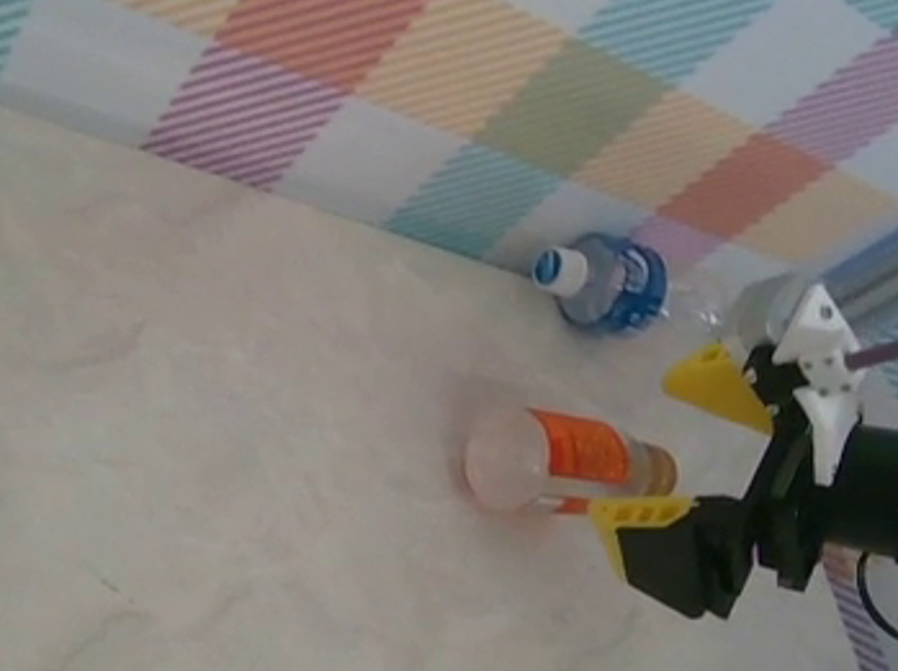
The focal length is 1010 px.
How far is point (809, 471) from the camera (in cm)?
43.1
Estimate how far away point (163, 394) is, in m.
0.492
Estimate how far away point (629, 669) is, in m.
0.592
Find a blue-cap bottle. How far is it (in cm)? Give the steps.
Pixel: (603, 284)
Endpoints: (629, 237), (629, 332)
Size in the image = 332 - 237 = 95 px
Physical size ~ 6.7 cm
Depth = focal length * physical size / size in the image = 1010 * 6.7 / 95 = 71.2 cm
